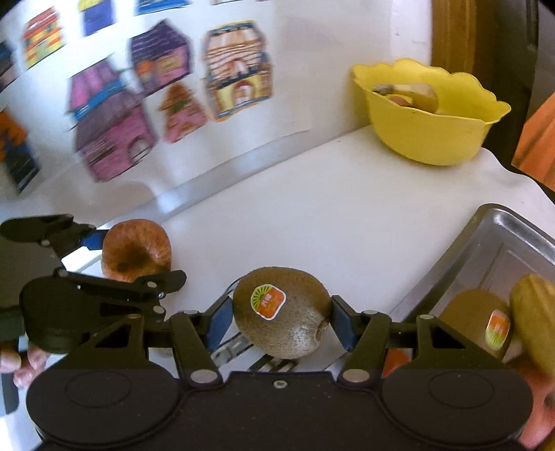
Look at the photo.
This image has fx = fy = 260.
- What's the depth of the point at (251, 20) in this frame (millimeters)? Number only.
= 197
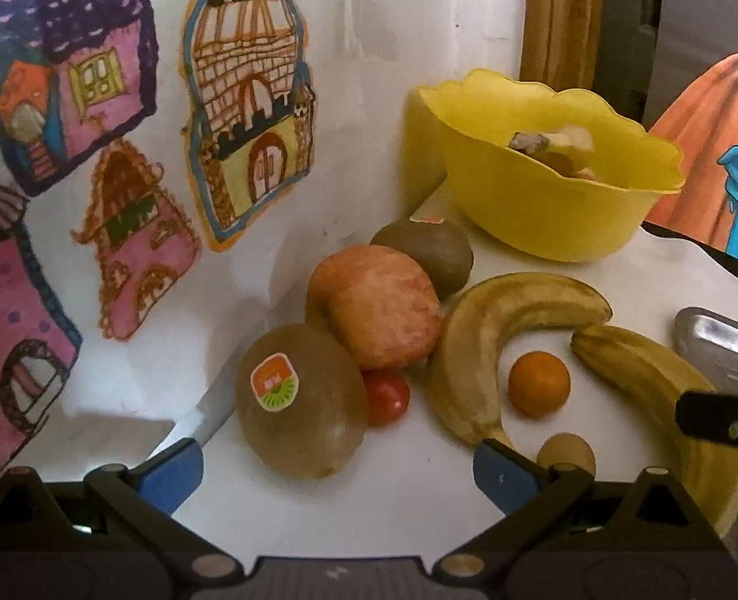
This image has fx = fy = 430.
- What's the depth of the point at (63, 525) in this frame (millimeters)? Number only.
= 54
